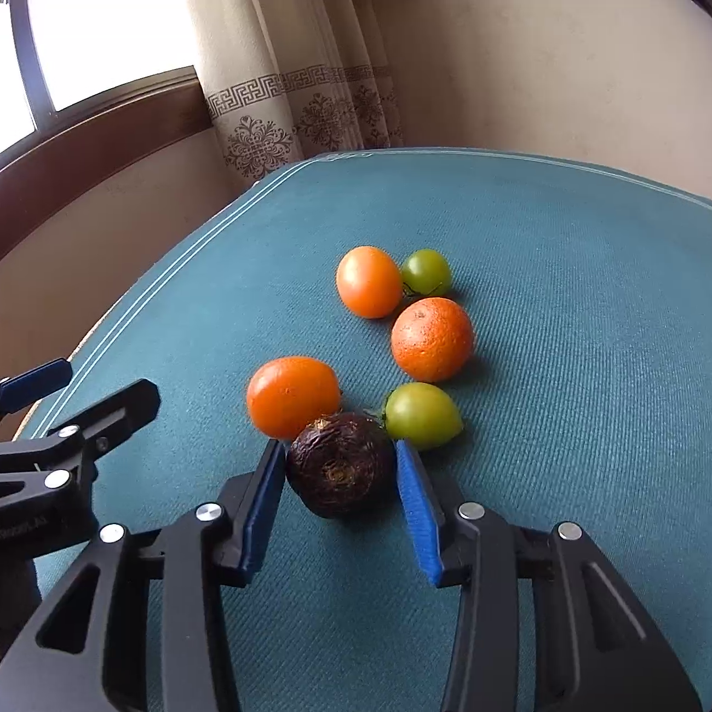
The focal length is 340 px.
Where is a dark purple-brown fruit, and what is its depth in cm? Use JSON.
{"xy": [342, 458], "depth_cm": 11.6}
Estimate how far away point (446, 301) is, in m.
0.147
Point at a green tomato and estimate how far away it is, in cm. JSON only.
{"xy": [426, 273], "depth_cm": 18.1}
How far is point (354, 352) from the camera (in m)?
0.181
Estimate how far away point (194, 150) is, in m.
0.513
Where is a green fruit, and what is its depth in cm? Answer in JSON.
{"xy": [420, 414], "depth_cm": 12.7}
